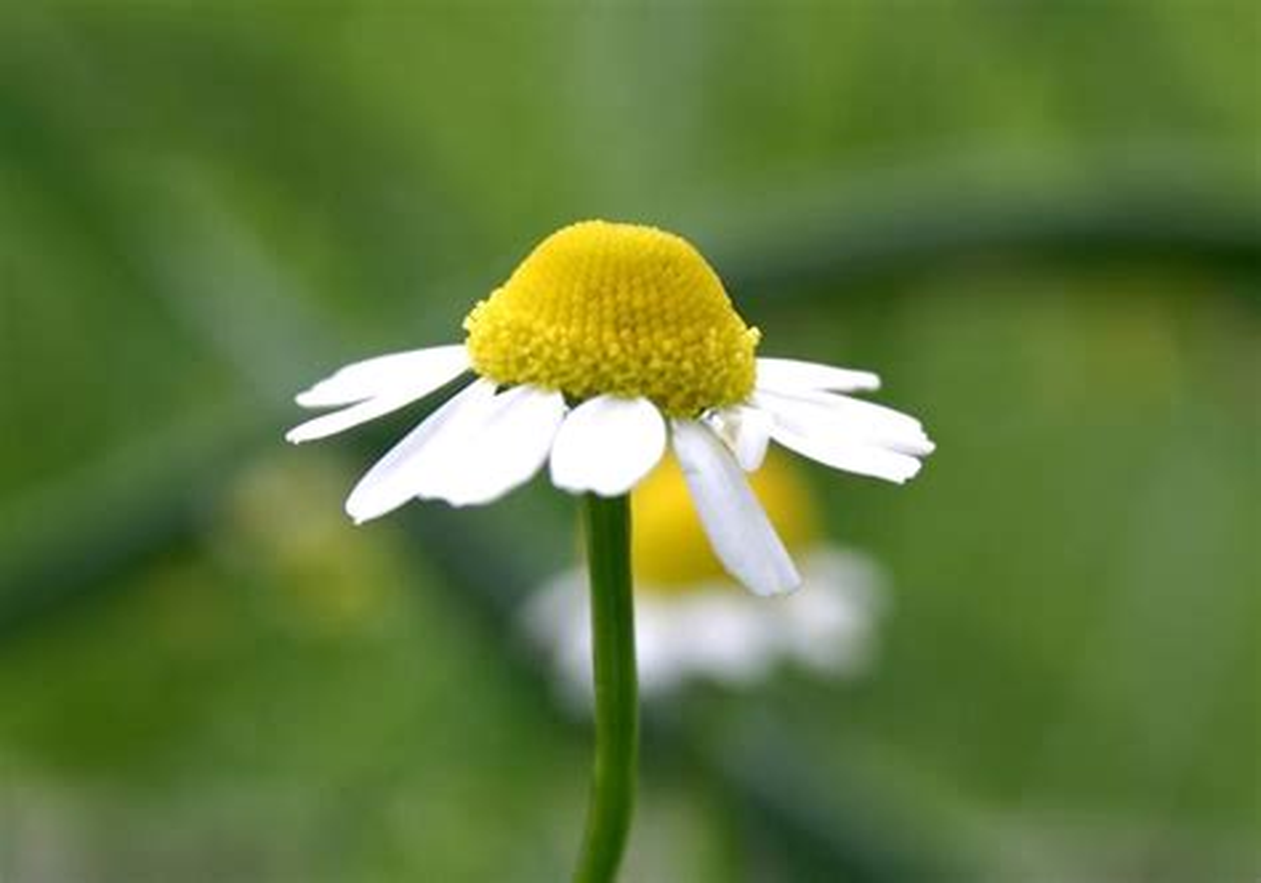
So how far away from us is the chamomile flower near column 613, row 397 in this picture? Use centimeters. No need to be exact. About 10 cm.
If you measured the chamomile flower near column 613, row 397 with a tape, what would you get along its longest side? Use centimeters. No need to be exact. About 2 cm.
